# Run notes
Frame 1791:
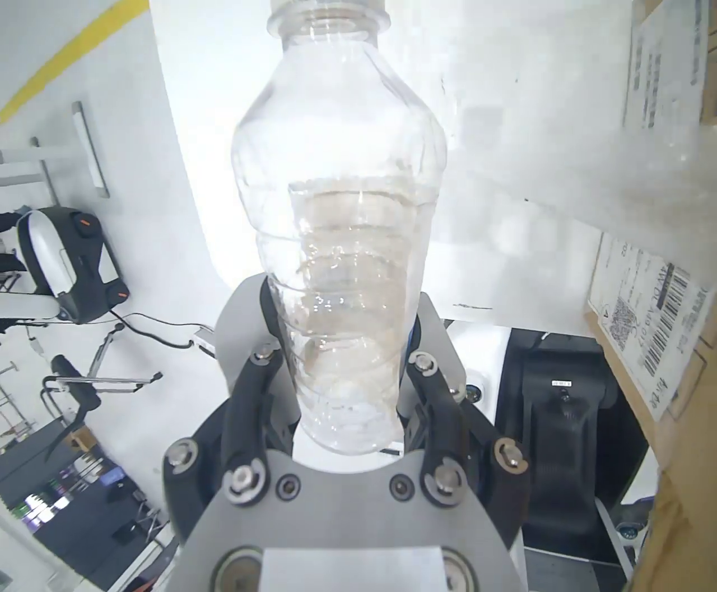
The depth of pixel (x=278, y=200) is 3.1 inches.
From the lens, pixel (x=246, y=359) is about 3.8 inches away.
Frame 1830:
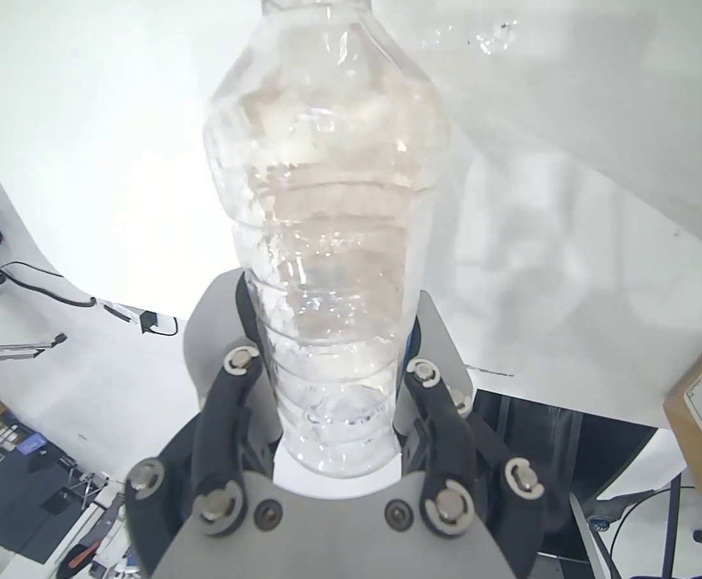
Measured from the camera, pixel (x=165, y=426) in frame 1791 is 97.6 inches away.
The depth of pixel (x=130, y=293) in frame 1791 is 71.1 inches.
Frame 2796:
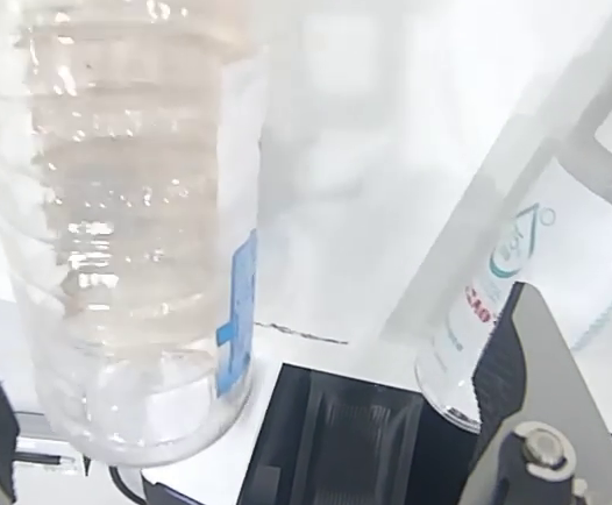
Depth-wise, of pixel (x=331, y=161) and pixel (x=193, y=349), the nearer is pixel (x=193, y=349).
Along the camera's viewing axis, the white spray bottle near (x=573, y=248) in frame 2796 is 6.0 inches out.
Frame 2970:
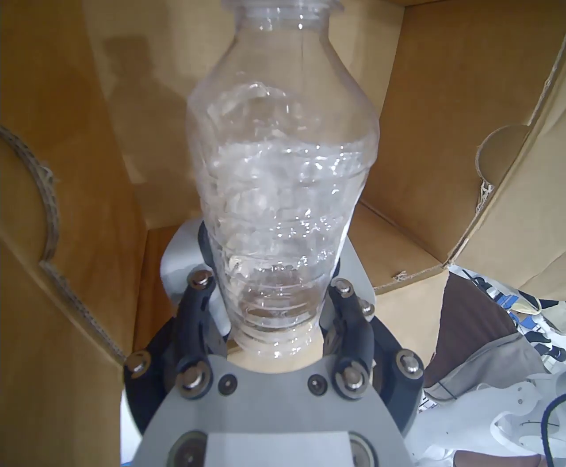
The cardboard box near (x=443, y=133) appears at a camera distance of 7.8 inches.
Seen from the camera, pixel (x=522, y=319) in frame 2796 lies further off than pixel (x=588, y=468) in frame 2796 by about 1.0 inches.
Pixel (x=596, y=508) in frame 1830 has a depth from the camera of 25.9 inches.
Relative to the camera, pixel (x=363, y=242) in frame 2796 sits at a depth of 7.5 inches.
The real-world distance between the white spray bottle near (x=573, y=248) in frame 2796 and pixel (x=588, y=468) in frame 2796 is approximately 2.9 inches.
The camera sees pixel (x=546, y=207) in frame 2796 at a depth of 6.1 inches.
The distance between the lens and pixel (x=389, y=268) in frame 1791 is 3.6 inches.
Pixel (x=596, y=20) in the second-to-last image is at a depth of 5.9 inches.
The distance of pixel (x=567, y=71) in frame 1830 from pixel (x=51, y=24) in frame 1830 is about 8.2 inches.
